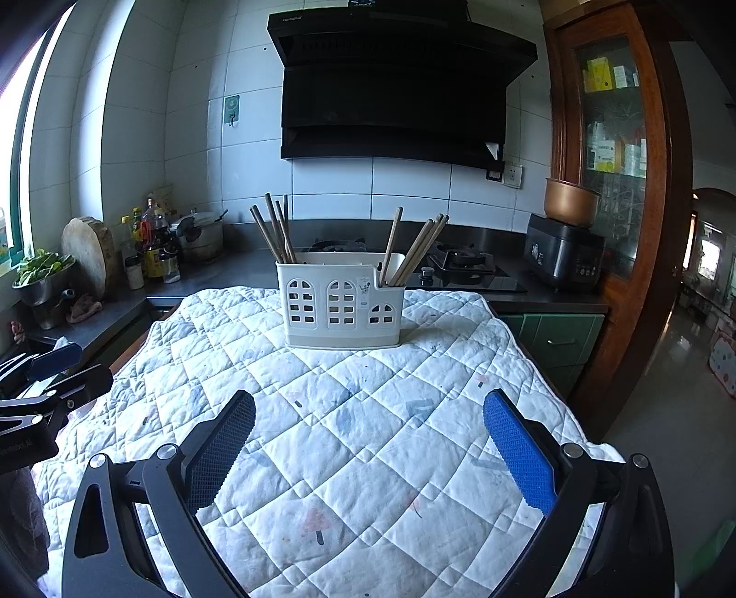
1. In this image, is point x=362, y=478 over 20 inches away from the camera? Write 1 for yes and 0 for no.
0
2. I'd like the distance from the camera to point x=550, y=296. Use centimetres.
approximately 76.8 centimetres
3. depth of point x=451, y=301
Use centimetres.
approximately 63.6 centimetres
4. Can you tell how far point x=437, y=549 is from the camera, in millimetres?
approximately 176 millimetres
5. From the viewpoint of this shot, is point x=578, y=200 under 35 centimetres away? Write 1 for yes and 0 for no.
0
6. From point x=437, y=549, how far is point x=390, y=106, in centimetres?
approximately 118.6 centimetres
